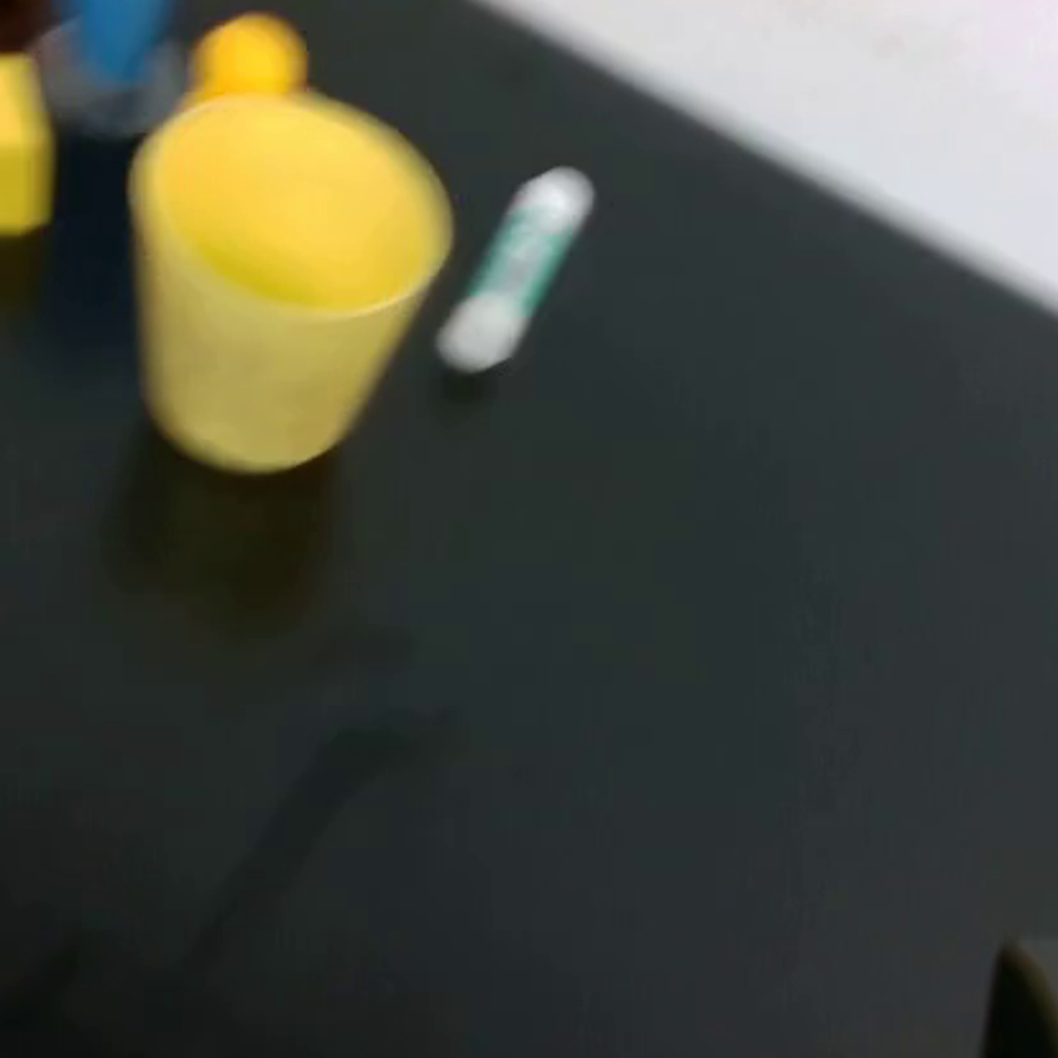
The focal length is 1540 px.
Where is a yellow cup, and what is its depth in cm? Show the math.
Position in the image: (295, 221)
Endpoints: (283, 98), (310, 458)
Span in the image = √((310 - 283)² + (458 - 98)²) = 361 px
True span ≈ 10.2 cm
Distance from the camera = focal length × true span / span in the image = 1540 × 10.2 / 361 = 43.5 cm
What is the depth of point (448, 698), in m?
0.443
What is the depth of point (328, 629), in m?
0.443
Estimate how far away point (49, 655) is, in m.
0.412
